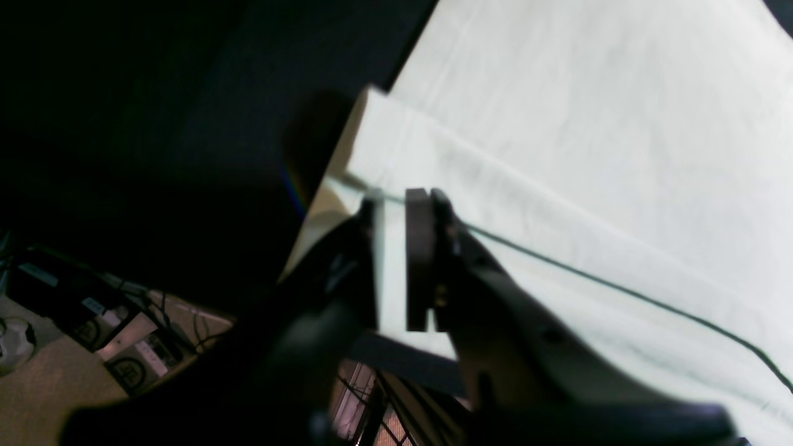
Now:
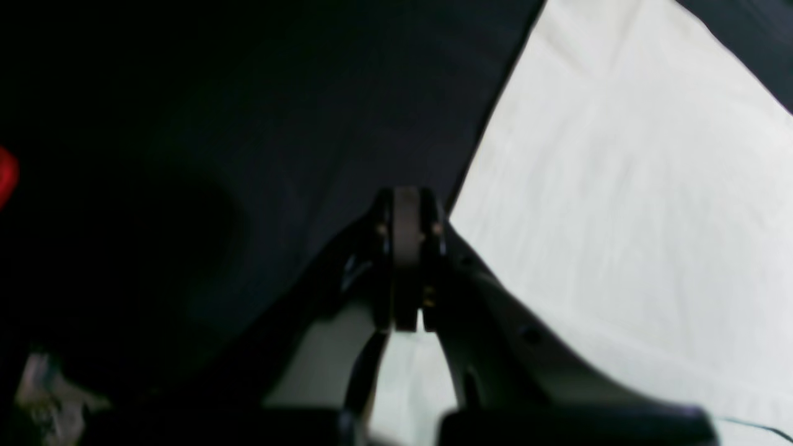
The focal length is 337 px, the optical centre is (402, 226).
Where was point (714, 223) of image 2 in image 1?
[714, 126]
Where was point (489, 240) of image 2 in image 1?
[467, 99]
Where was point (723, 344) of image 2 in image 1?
[705, 252]
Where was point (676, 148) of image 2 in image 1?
[686, 37]
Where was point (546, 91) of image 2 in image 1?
out of view
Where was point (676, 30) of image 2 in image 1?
out of view
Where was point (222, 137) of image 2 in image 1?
out of view
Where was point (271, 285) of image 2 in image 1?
[183, 110]
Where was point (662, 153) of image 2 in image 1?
[671, 40]
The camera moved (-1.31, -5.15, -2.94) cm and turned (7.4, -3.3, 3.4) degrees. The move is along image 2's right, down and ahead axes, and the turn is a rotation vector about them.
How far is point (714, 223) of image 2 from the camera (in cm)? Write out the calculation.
Match in image 1: (714, 126)
Lens distortion: small
With the camera's turn undone = (714, 126) rotated by (-7.4, 3.3, -3.4) degrees = (735, 149)
Shift in y = 149 - 223 = -74 px
Pixels from centre = 149 - 226 = -77 px
Depth = (focal length * move down - pixels from centre * move ahead) / shift = (337 * (-5.15) - (-77) * (-2.94)) / (-74) = (-1735.55 - 226.38) / (-74) = -1961.93 / (-74) = 26.5 cm
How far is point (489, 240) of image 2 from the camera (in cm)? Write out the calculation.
Match in image 1: (467, 99)
Lens distortion: small
With the camera's turn undone = (467, 99) rotated by (-7.4, 3.3, -3.4) degrees = (478, 141)
Shift in y = 141 - 240 = -99 px
Pixels from centre = 141 - 226 = -85 px
Depth = (focal length * move down - pixels from centre * move ahead) / shift = (337 * (-5.15) - (-85) * (-2.94)) / (-99) = (-1735.55 - 249.9) / (-99) = -1985.45 / (-99) = 20.1 cm
